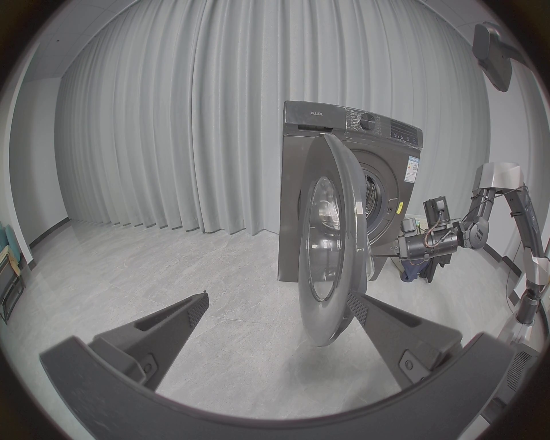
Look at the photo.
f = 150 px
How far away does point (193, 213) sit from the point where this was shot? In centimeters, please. 118.0
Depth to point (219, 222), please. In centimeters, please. 124.4
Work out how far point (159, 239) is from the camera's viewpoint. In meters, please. 1.099
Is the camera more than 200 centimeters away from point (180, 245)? no
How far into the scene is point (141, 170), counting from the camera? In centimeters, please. 99.7
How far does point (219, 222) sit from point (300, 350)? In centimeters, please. 108.5
